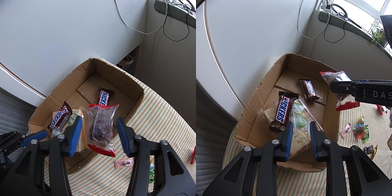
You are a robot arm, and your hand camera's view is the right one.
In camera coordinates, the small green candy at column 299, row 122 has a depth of 171 millimetres.
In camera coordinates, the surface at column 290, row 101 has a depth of 170 millimetres.
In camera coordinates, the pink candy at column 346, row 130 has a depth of 215 millimetres.
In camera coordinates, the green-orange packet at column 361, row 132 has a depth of 203 millimetres.
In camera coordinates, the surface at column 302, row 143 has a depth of 152 millimetres.
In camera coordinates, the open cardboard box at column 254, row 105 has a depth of 180 millimetres.
